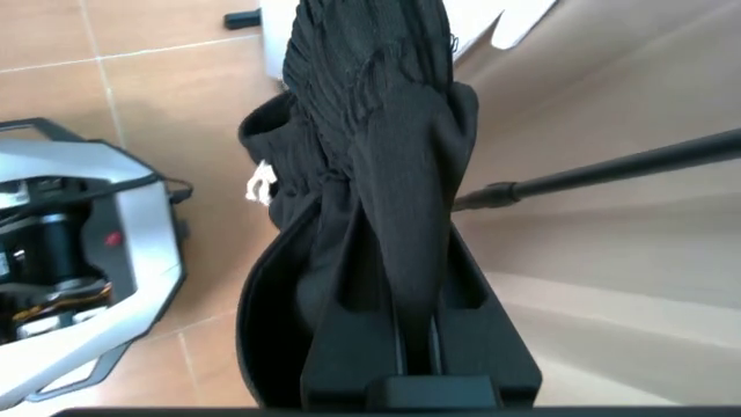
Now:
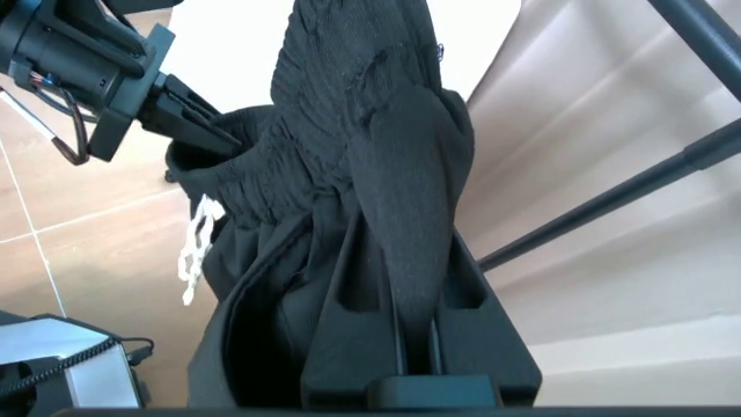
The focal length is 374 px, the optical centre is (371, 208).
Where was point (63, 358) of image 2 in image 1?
[114, 182]
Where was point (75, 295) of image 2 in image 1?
[133, 129]
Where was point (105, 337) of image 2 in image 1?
[150, 172]
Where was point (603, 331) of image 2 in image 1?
[644, 292]
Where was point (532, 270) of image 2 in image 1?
[588, 206]
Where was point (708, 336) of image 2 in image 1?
out of view
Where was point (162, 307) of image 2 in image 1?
[209, 157]
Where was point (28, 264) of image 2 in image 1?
[91, 89]
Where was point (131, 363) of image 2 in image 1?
[172, 200]
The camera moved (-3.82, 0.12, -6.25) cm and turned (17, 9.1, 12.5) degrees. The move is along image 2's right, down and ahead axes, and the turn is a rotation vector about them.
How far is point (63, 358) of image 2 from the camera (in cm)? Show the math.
Same point in image 1: (114, 182)
Lens distortion: too large to triangulate
Depth ≈ 72.2 cm
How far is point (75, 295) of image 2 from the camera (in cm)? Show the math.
Same point in image 1: (133, 129)
Lens distortion: too large to triangulate
Depth ≈ 98.7 cm
